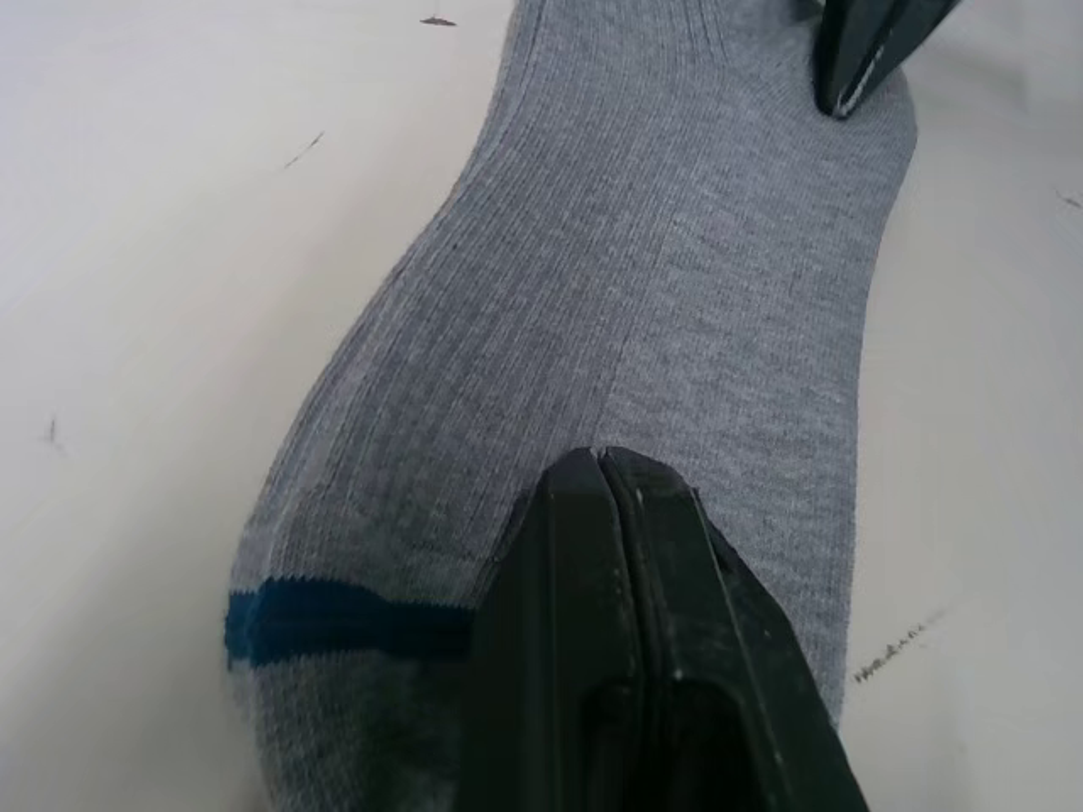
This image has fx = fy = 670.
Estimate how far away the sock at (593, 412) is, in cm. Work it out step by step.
Physical span ≈ 8.3 cm
Edges: (321, 377), (855, 446)
Apparent span = √((855 - 321)² + (446 - 377)²) = 538 px
Depth = focal length · physical span / apparent span = 670 · 8.3 / 538 = 10.3 cm
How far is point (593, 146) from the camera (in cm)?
12.3
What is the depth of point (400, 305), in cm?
9.7
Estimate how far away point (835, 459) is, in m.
0.10
